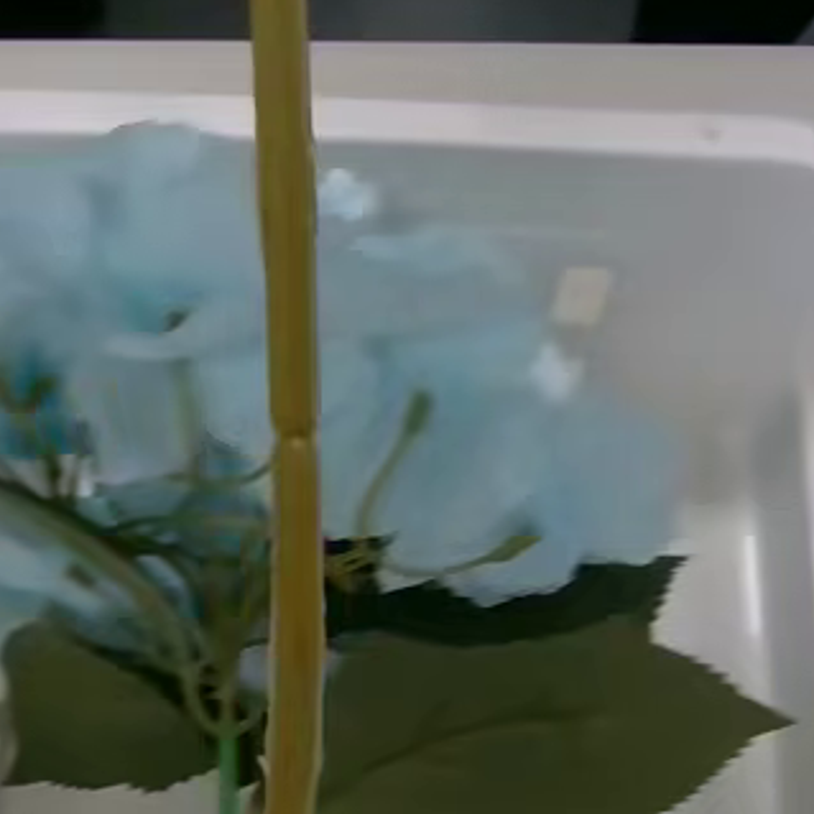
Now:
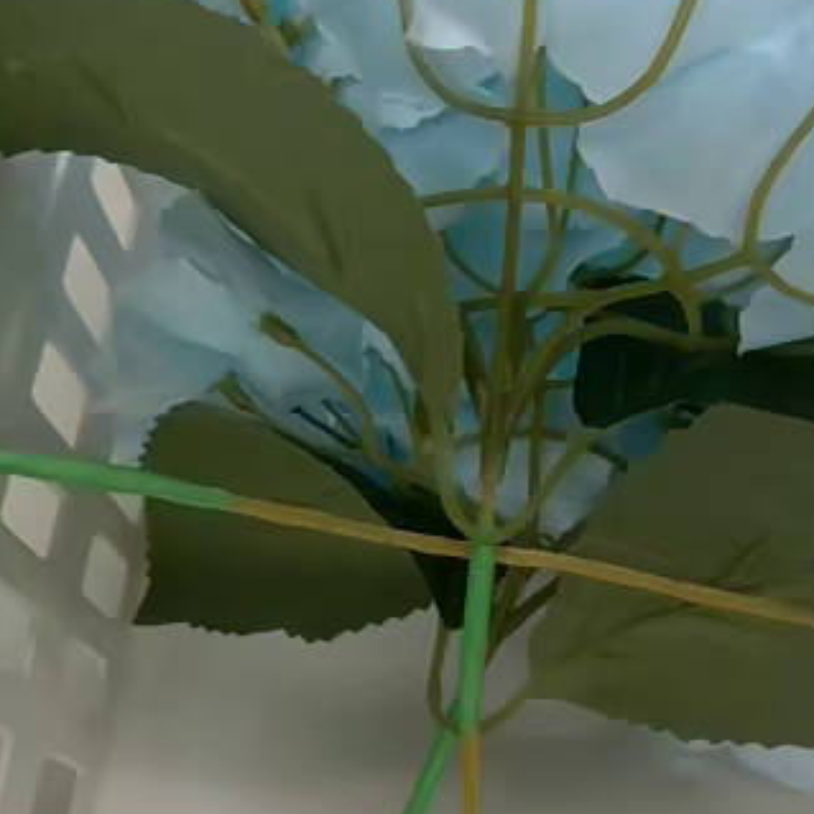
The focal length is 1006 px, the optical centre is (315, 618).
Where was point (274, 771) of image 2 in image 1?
out of view
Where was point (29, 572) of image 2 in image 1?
out of view
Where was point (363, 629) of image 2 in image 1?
[190, 777]
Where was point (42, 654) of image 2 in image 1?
out of view
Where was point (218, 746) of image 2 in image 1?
out of view
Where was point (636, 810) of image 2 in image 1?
out of view
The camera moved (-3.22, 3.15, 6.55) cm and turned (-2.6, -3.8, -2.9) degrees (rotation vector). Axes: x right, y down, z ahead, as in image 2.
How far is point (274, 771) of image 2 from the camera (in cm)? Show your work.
In image 1: out of view, so can't triangulate
Depth ≈ 24.2 cm
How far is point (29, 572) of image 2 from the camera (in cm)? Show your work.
In image 1: out of view, so can't triangulate
Depth ≈ 20.0 cm
